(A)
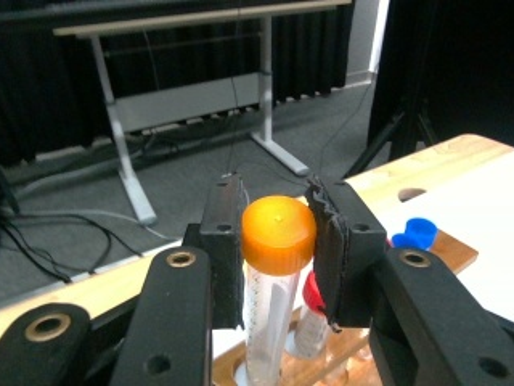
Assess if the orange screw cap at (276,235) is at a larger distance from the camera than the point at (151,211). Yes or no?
No
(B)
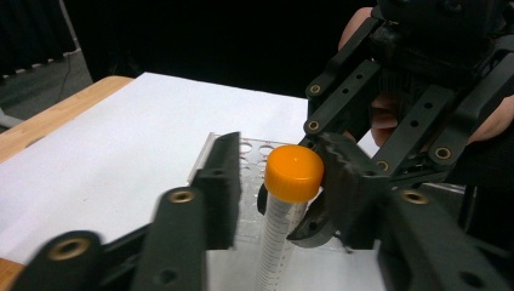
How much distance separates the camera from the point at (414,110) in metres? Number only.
0.11
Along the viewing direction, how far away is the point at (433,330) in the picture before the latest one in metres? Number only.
0.05
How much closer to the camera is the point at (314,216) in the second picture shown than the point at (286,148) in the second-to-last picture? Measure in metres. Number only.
1.77
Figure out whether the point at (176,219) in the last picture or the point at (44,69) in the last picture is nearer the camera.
point at (176,219) in the last picture
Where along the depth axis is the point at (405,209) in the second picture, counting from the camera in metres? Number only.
0.06
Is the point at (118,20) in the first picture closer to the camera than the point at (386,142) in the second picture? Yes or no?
No
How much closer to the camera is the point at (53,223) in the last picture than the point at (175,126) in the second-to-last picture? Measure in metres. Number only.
1.89
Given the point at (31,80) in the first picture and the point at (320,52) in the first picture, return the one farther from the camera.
point at (320,52) in the first picture
